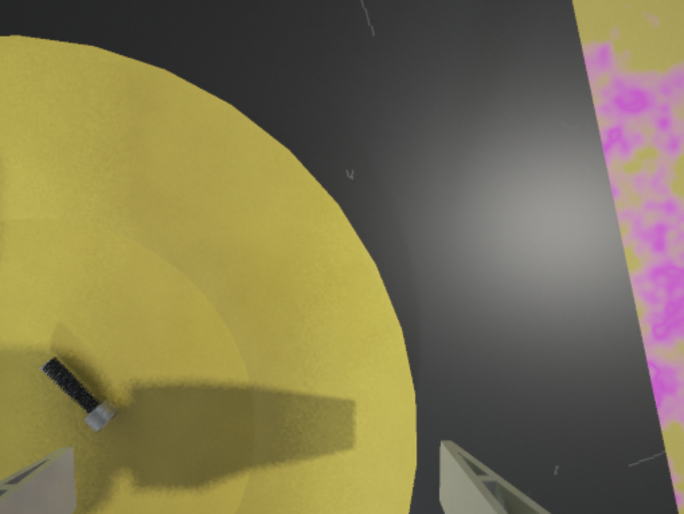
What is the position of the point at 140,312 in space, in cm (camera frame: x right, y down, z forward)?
(-6.7, 1.8, 14.4)

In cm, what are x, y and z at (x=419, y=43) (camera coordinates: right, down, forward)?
(2.5, -6.9, 14.8)

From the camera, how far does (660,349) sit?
0.164m

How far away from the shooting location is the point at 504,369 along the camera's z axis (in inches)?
6.28

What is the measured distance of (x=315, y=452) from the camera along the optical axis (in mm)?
146

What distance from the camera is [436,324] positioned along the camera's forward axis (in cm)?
15.6

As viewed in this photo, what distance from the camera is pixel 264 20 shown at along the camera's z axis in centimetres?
14.3

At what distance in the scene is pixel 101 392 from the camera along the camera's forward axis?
14.5 centimetres

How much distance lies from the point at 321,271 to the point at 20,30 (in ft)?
0.405

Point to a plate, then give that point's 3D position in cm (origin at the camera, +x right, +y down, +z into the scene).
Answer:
(141, 307), at (-6.6, 1.7, 14.4)

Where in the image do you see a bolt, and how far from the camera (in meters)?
[79, 394], 0.138 meters

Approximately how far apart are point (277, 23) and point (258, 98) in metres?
0.024

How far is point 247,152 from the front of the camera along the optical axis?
0.131 meters

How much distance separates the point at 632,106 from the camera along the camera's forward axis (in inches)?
6.16

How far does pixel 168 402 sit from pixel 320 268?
2.73 inches
